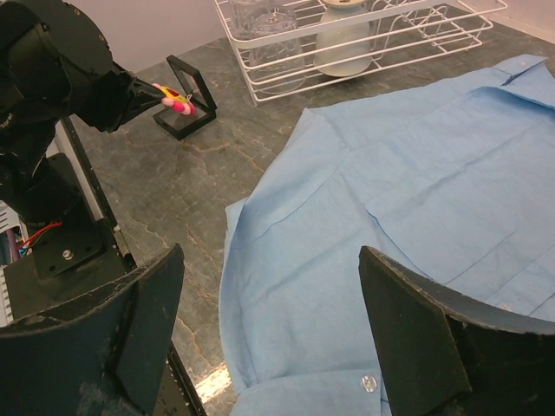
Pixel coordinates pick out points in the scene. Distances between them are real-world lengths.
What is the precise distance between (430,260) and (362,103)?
256 millimetres

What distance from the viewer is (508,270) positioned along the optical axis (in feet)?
1.033

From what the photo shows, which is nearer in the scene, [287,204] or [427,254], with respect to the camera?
[427,254]

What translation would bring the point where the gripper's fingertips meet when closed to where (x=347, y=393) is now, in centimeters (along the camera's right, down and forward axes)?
(5.6, 11.9, 10.7)

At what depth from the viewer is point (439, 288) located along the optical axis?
0.097 meters

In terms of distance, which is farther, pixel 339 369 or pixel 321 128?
pixel 321 128

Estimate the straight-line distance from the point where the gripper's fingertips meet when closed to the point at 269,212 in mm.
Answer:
222

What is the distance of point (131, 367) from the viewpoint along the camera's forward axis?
0.094 metres

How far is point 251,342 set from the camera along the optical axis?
30.0 centimetres

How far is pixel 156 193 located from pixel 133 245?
2.96 inches

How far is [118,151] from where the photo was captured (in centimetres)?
47.9

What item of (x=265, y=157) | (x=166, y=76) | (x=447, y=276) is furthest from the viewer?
(x=166, y=76)

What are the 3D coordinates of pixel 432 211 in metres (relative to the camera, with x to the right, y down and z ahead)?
(0.168, 0.003, 0.363)

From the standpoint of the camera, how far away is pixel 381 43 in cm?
54.9

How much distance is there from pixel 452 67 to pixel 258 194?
1.278 ft

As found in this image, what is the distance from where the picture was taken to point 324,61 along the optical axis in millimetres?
481

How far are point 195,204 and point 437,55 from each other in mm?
439

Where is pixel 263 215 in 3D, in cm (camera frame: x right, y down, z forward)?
(-1.4, 0.7, 36.8)

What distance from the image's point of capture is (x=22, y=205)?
0.358 metres

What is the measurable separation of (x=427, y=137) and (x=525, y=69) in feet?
0.641

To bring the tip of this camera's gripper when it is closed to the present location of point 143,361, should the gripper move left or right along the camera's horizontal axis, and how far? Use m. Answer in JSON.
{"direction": "left", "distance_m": 0.039}

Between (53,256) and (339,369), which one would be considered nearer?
(339,369)

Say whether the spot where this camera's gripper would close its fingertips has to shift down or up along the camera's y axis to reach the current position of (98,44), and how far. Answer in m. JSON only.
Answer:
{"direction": "up", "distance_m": 0.153}

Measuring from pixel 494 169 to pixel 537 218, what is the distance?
72 millimetres

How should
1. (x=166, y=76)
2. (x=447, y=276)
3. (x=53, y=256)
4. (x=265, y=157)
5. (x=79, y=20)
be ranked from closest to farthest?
1. (x=79, y=20)
2. (x=447, y=276)
3. (x=53, y=256)
4. (x=265, y=157)
5. (x=166, y=76)

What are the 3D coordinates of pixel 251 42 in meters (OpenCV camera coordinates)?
(-0.030, -0.196, 0.398)

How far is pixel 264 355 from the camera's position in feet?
0.954
